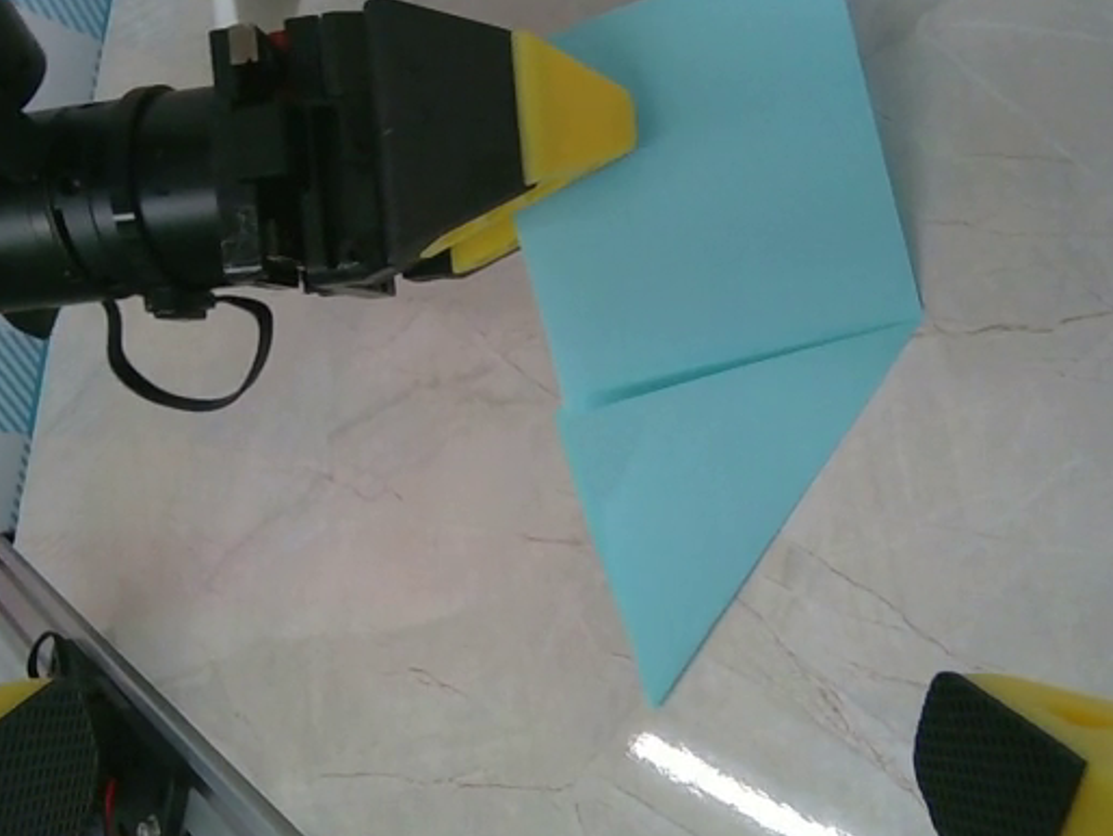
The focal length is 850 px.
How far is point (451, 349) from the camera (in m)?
0.333
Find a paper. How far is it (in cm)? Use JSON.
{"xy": [724, 282], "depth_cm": 22.8}
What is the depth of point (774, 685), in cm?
22.5
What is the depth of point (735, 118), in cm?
22.4
